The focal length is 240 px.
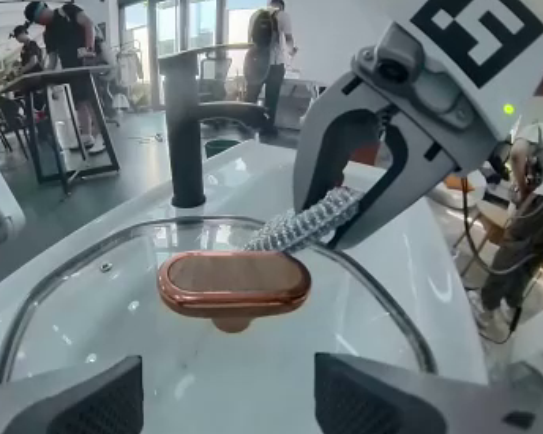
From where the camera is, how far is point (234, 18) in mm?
3495

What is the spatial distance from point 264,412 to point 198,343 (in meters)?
0.066

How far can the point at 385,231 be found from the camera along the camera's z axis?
1.003 feet

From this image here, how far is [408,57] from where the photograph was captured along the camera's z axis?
0.112m

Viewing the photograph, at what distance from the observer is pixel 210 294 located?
91mm

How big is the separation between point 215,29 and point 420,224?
4.891 metres

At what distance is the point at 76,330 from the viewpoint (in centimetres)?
12.7

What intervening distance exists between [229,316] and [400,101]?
16.1 cm

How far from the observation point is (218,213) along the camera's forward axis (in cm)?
29.5

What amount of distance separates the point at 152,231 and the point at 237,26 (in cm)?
473.3

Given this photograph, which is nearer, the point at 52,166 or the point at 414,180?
the point at 414,180

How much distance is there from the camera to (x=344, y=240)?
16.7 centimetres

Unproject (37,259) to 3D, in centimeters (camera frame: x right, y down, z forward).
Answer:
(-22.9, 3.9, 16.2)

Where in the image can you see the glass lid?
(95,308)

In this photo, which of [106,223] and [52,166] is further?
[52,166]

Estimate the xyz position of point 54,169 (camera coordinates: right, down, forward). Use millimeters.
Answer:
(-1761, -438, 1450)

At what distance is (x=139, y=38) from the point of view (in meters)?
3.804

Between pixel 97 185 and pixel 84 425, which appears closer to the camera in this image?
pixel 84 425
